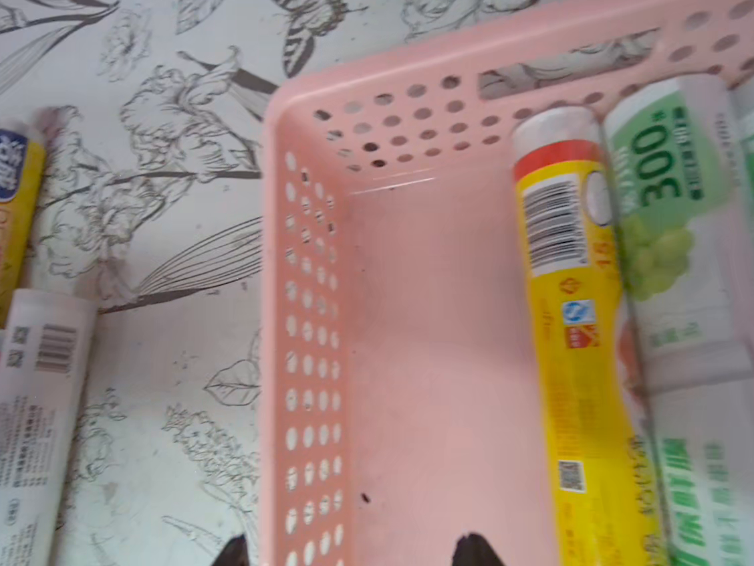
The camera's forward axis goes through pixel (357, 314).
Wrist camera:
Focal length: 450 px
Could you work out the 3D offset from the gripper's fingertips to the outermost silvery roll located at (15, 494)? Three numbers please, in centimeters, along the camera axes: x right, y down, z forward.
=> [-20.1, 5.3, 17.1]
